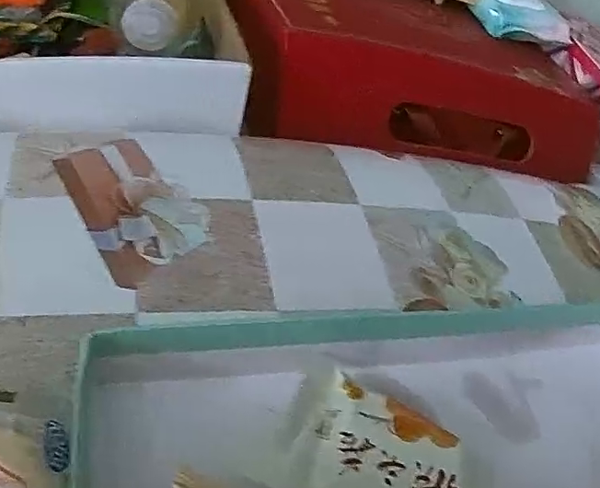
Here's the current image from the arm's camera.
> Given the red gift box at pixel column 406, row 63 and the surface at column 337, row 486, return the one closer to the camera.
surface at column 337, row 486
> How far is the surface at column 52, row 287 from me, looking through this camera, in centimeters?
22.0
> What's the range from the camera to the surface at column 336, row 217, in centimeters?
29.6
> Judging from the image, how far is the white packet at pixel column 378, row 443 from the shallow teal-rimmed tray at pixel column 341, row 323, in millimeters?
49
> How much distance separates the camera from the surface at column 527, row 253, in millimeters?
329
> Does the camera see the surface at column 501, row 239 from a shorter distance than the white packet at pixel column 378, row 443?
No
